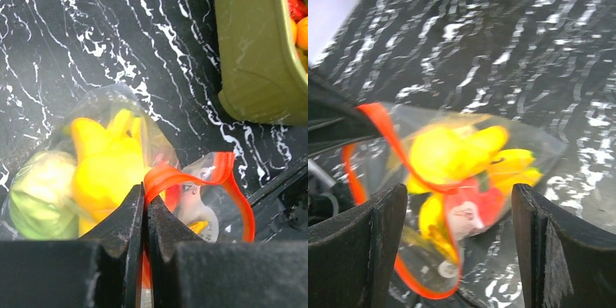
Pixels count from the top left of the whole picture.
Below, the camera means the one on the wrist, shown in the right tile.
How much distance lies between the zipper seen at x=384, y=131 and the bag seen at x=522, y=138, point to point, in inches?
Straight line: 10.3 in.
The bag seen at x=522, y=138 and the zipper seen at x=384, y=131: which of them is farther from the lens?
The bag is more distant.
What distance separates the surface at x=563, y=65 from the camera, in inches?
Its depth is about 17.6 in.
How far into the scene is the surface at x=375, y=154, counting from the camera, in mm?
Around 519 mm.
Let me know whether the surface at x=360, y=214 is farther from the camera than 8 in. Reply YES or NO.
NO
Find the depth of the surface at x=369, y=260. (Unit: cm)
It's roughly 9.1 cm from the lens.
